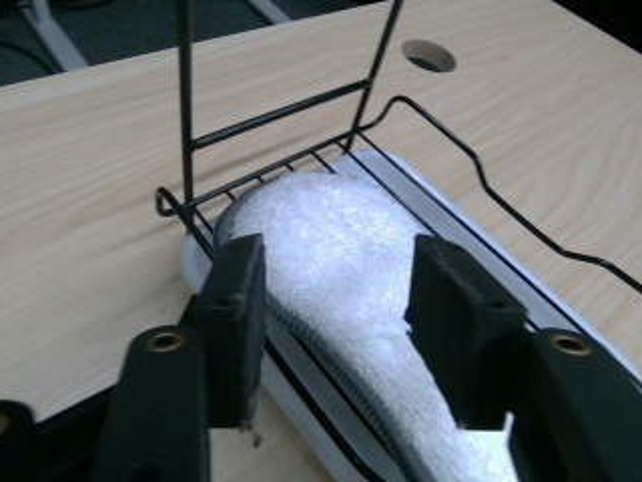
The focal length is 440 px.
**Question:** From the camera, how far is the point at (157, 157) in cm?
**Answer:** 24.2

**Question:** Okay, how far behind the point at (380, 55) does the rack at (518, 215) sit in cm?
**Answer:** 6.3

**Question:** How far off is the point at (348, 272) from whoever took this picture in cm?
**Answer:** 16.7

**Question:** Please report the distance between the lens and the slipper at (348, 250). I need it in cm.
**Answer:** 17.4

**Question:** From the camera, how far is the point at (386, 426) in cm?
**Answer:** 13.8

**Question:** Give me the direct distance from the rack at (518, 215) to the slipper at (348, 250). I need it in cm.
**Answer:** 14.9

